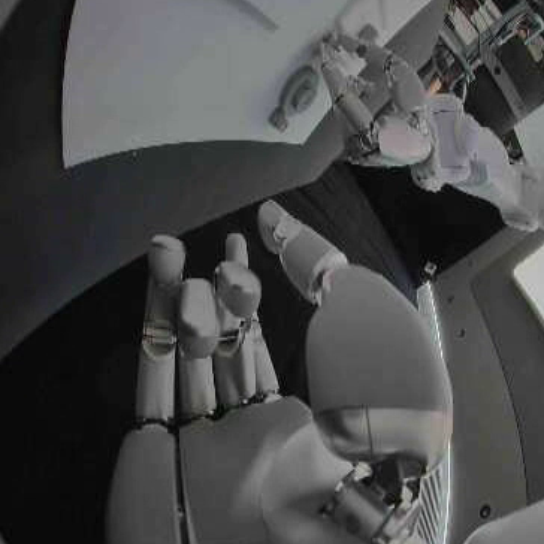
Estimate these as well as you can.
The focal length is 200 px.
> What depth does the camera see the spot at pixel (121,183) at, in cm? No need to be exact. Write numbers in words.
Fifteen centimetres
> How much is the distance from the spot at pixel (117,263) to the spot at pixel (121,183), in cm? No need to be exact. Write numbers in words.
Twelve centimetres
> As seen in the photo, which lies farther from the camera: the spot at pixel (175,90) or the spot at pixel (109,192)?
The spot at pixel (109,192)
